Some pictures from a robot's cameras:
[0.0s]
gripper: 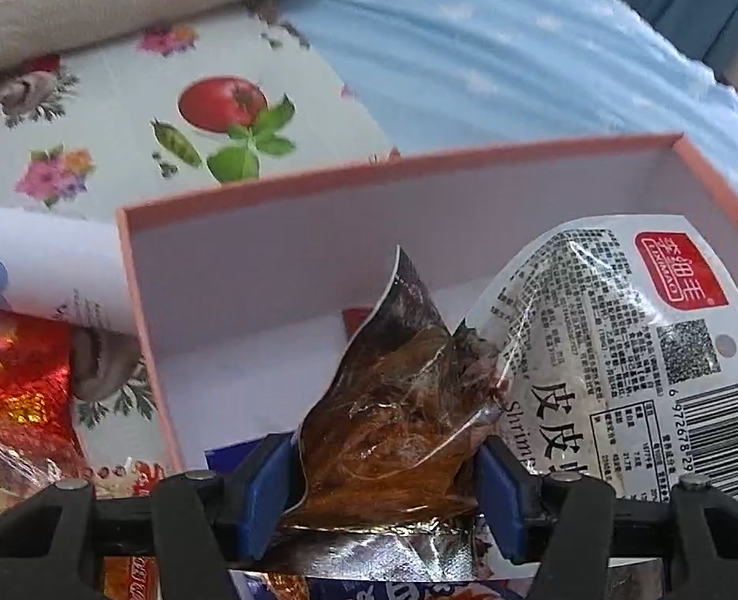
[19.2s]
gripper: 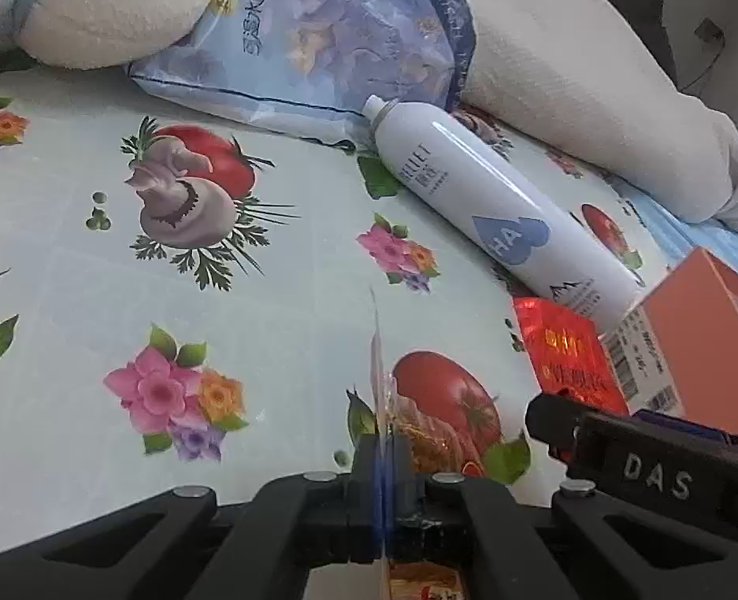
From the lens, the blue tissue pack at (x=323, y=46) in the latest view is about 381 mm away.
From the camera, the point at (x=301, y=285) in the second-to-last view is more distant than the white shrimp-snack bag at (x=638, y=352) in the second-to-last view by 148 mm.
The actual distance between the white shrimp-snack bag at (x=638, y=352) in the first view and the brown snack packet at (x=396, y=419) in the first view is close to 70 mm.
